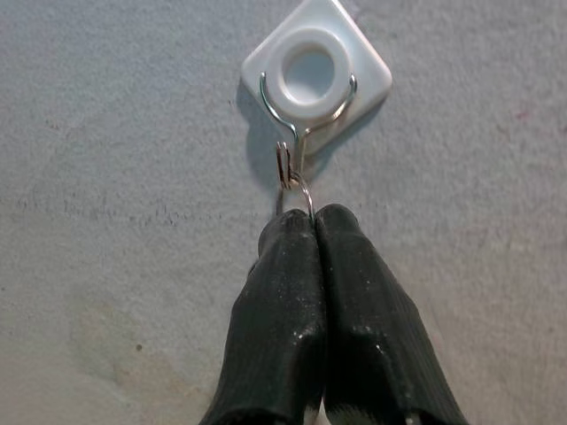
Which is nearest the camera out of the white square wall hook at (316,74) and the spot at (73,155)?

The white square wall hook at (316,74) is the nearer one.

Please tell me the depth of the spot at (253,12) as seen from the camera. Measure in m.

The camera is 0.131m from the spot at (253,12).

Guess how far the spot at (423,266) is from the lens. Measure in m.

0.126m or so.

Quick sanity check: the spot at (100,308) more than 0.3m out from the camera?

No.

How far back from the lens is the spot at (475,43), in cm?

The spot at (475,43) sits about 10.7cm away.

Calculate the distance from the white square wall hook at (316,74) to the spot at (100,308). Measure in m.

It comes to 0.169m.

